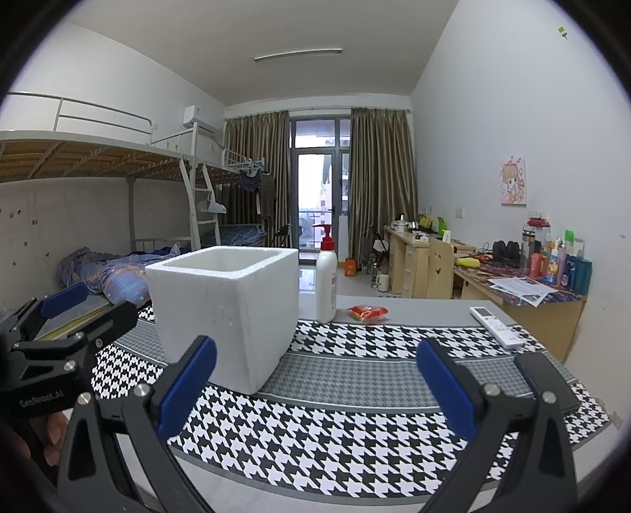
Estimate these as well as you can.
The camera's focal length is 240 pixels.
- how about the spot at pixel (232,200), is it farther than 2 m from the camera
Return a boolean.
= True
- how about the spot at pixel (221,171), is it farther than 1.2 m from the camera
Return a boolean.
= True
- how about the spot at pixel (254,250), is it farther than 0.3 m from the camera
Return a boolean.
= True
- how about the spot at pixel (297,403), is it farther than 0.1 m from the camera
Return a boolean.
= True
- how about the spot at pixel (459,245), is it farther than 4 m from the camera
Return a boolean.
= False
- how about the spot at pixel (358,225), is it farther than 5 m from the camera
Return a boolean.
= False
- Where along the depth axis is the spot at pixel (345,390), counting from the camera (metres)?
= 0.29
